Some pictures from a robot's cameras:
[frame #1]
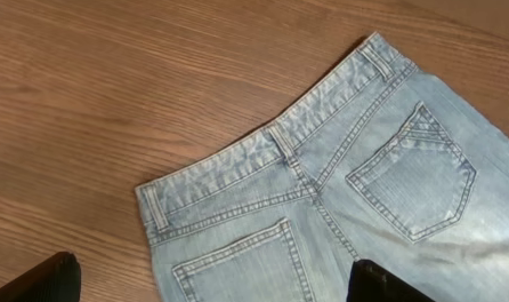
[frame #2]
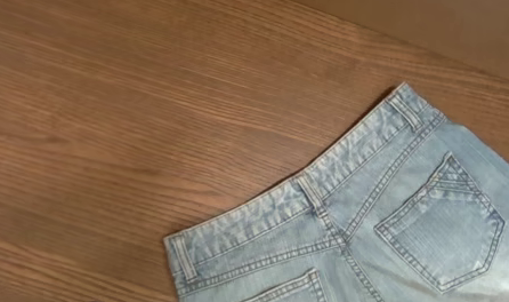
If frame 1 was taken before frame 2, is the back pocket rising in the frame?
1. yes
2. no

2

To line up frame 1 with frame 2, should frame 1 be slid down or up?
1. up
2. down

2

